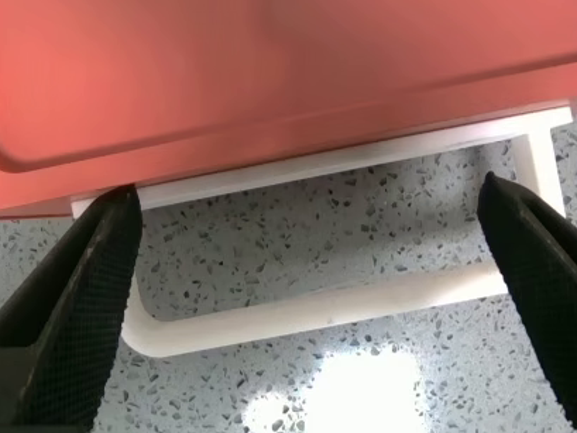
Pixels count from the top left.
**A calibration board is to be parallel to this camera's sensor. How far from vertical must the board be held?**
approximately 89 deg

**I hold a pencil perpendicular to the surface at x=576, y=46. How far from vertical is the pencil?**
approximately 3 deg

